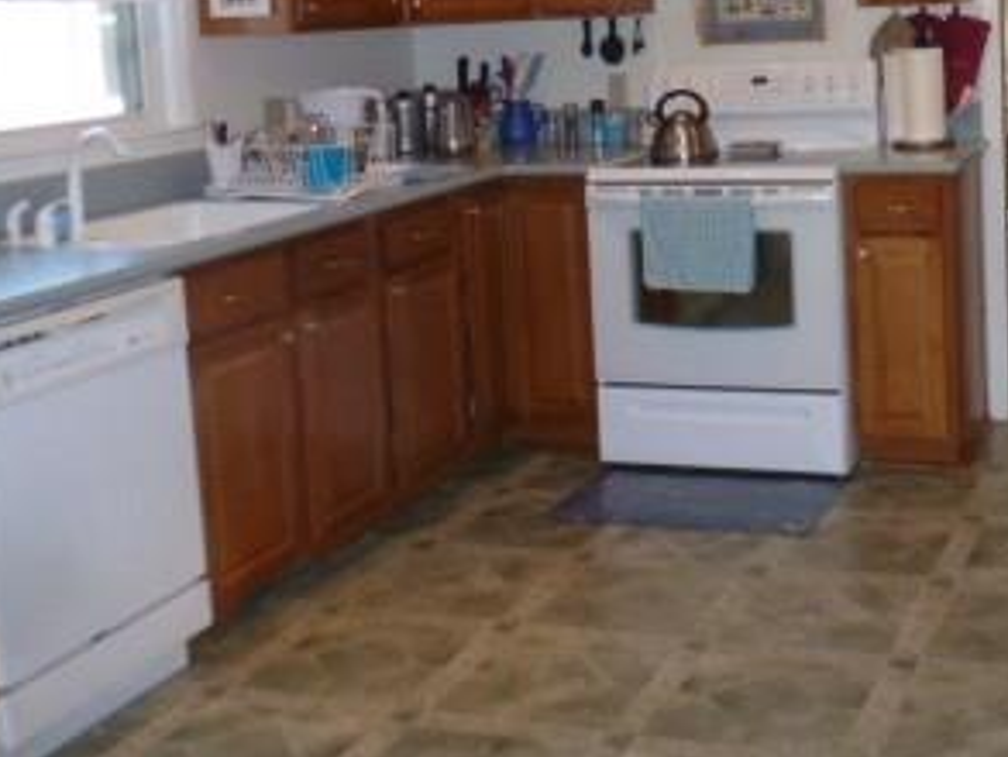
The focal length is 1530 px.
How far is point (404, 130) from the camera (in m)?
4.915
